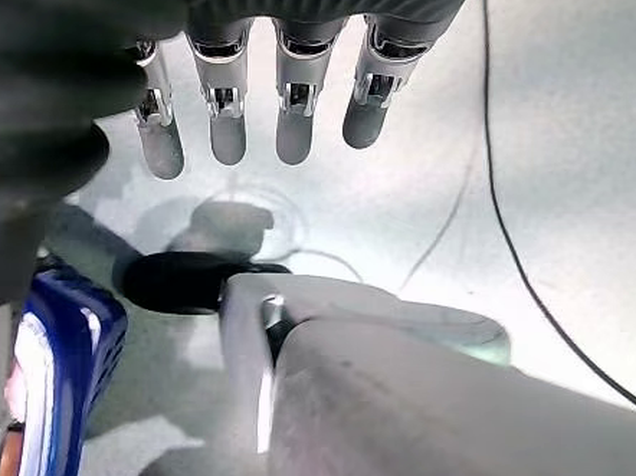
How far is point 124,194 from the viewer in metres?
0.505

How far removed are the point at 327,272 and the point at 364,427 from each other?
46.0 cm

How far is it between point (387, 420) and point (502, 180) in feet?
1.818

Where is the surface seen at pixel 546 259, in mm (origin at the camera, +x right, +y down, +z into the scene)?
(272, 27, 599)

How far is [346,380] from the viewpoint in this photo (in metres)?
0.109

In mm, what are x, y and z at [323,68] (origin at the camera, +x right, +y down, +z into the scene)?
(1, -59, 163)

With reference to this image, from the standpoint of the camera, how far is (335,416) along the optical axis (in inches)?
3.94

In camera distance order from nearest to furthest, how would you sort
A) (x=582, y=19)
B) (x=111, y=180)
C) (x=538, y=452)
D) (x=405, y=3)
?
(x=538, y=452) < (x=405, y=3) < (x=111, y=180) < (x=582, y=19)

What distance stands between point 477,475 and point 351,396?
0.115 ft

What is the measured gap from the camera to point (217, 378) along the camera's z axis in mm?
523

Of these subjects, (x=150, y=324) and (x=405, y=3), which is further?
(x=150, y=324)

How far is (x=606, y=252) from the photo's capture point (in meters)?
0.614

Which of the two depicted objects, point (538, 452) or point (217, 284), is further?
point (217, 284)

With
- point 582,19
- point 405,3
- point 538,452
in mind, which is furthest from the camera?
point 582,19

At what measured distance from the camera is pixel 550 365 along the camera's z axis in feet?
1.993

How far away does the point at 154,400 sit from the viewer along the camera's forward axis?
1.671ft

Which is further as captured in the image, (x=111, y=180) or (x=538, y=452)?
(x=111, y=180)

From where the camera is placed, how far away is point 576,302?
608 mm

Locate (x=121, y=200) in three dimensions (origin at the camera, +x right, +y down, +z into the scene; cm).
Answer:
(-22.7, -4.4, 50.4)

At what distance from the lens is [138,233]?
508 mm

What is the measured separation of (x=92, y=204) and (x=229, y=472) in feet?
1.166

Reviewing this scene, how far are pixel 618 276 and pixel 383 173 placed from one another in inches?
12.48

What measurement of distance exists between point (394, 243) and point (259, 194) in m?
0.174
